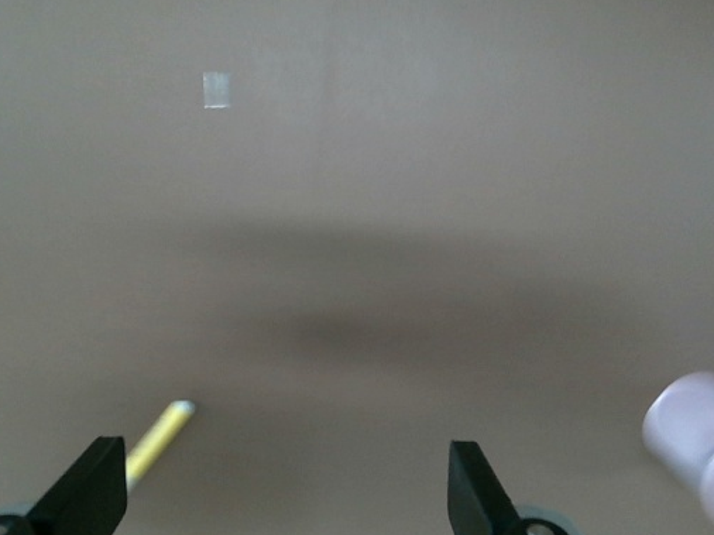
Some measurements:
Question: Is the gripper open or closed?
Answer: It's open.

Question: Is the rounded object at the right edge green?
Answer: No, the rounded object at the right edge is white.

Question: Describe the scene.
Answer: A wrist or gripper camera looks at a plain, grey-brown surface with a soft, dark shadow across it. Two black gripper fingers show at the bottom, with a thin yellow stick-like object beside the left one and a blurry white rounded object at the right edge. A small, pale rectangular patch is on the surface at the upper left.

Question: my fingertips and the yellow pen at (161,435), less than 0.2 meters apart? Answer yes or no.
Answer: no

